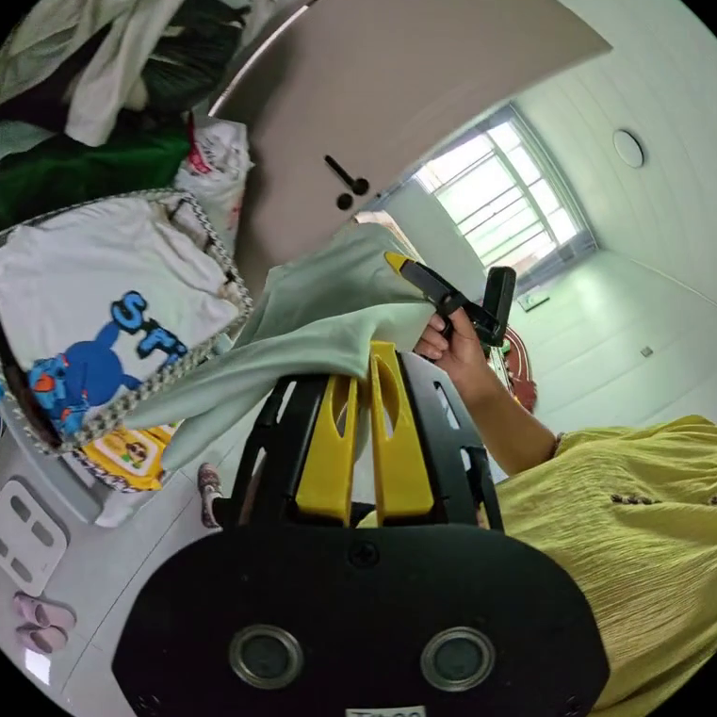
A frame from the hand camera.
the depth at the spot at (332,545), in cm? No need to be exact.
5 cm.

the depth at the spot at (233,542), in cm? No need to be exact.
5 cm.

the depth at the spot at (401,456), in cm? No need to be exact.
7 cm.

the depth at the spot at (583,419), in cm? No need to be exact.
192 cm.

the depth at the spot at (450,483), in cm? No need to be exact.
7 cm.

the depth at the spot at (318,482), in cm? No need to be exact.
7 cm.

